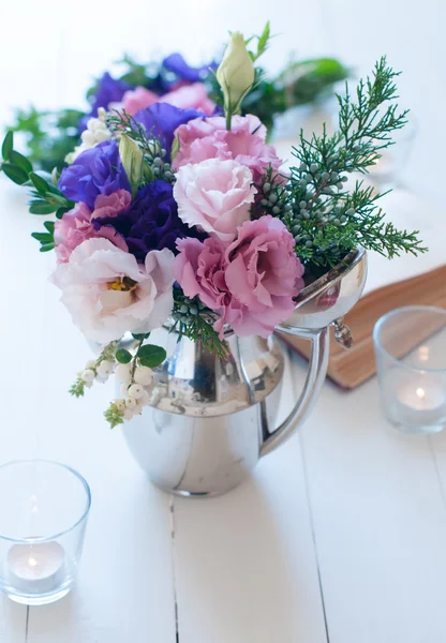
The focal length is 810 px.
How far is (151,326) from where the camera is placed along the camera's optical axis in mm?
583

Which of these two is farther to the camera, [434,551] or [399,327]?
[399,327]

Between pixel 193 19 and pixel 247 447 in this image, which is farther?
pixel 193 19

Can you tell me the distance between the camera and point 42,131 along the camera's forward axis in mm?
1175

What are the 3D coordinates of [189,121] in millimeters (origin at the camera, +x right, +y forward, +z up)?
(-28, 657, 163)

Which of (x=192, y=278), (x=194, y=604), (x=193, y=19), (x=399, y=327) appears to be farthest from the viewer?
(x=193, y=19)

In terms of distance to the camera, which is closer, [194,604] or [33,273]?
[194,604]

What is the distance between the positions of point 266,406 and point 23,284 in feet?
1.42

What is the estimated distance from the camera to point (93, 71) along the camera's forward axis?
4.65ft

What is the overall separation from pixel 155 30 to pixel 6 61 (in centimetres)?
30

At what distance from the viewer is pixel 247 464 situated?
2.52ft

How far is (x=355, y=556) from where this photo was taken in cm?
75

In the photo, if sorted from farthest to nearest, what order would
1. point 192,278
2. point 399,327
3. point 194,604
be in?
point 399,327, point 194,604, point 192,278

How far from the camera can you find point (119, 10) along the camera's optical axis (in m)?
1.63

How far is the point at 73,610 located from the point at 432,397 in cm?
42

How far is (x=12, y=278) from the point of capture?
3.40 feet

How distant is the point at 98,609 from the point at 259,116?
0.81 m

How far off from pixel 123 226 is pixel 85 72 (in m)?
0.91

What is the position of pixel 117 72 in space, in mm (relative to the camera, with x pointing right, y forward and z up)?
(-186, 1418, 438)

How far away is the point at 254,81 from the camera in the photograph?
2.21 feet

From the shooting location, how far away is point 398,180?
47.6 inches

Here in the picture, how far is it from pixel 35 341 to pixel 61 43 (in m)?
0.80

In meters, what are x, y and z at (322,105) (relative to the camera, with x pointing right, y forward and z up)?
(0.17, 1.35, 0.36)
